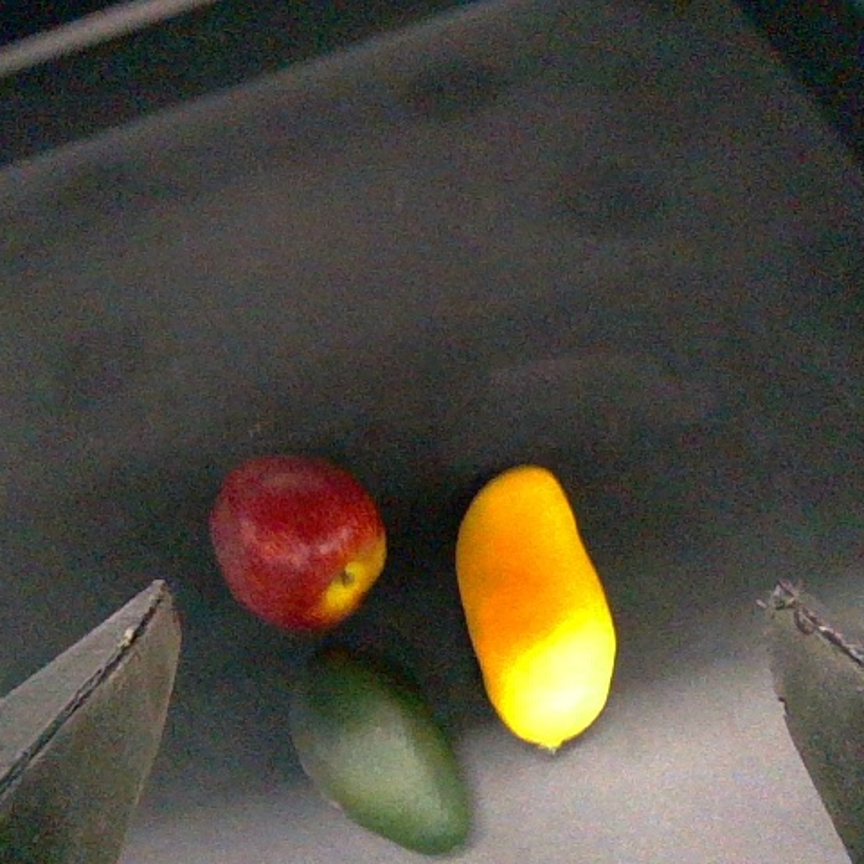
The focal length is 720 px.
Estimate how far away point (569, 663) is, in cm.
25.5
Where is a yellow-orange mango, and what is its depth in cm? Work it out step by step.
Position in the image: (535, 603)
Endpoints: (495, 477), (574, 737)
Size in pixels = √((574 − 495)² + (737 − 477)²) = 272 px
True size ≈ 10.4 cm
Distance = focal length × true size / size in pixels = 720 × 10.4 / 272 = 27.5 cm
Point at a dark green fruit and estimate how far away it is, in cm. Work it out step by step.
Position in the image: (380, 749)
Endpoints: (319, 792), (437, 716)
Size in pixels = √((437 − 319)² + (792 − 716)²) = 140 px
True size ≈ 5.1 cm
Distance = focal length × true size / size in pixels = 720 × 5.1 / 140 = 26.2 cm
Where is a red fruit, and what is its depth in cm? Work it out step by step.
Position in the image: (297, 542)
Endpoints: (220, 489), (369, 589)
Size in pixels = √((369 − 220)² + (589 − 489)²) = 179 px
True size ≈ 7.4 cm
Distance = focal length × true size / size in pixels = 720 × 7.4 / 179 = 29.8 cm
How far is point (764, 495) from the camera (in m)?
0.314
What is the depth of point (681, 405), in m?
0.335
